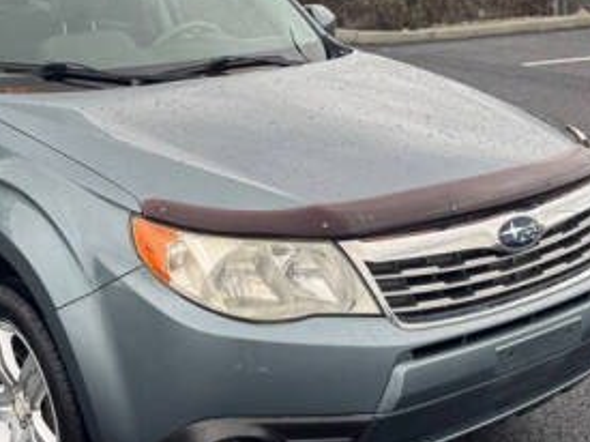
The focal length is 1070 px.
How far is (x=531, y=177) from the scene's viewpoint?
117 inches

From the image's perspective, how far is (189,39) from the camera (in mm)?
3963

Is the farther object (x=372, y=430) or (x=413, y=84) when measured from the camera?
(x=413, y=84)

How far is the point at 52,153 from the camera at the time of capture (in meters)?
2.93

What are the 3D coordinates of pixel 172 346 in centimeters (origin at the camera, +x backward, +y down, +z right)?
(-254, 30, -29)

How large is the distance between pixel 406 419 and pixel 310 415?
10.1 inches

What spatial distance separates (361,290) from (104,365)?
0.67 metres

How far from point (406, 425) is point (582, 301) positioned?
2.27ft

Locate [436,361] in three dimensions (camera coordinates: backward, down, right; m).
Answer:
(-2.66, 0.34, 0.34)

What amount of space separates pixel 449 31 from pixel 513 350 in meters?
14.8

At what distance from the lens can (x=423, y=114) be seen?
132 inches

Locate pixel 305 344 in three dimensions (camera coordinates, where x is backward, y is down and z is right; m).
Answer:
(-2.54, 0.29, 0.02)

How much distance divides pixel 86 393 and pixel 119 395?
121 mm

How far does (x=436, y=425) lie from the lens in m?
2.79

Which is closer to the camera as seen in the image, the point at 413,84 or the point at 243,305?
the point at 243,305

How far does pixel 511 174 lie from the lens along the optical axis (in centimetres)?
294

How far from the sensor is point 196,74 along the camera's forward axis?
12.0ft

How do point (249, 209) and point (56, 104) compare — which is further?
point (56, 104)

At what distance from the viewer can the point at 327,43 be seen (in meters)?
4.35

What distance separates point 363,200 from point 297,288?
283mm

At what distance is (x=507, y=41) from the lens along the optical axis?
649 inches
